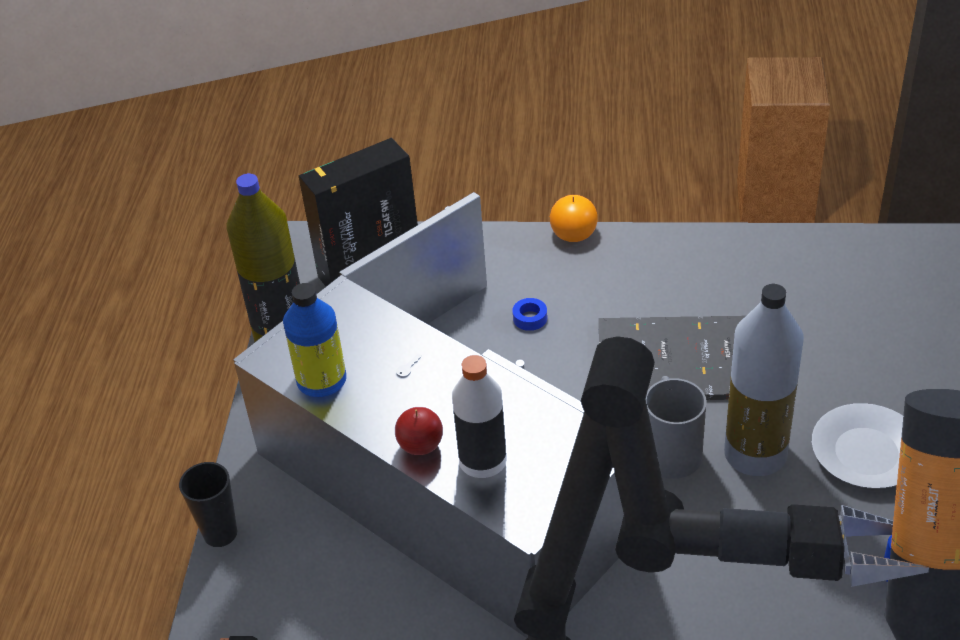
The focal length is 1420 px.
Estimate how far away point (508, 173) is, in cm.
381.1
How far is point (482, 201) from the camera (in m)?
3.734
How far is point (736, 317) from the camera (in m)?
2.179
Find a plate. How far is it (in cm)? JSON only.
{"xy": [860, 444], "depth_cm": 199.5}
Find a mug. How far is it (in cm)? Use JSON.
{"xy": [677, 436], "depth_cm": 191.5}
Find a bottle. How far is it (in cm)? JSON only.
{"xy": [262, 256], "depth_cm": 205.6}
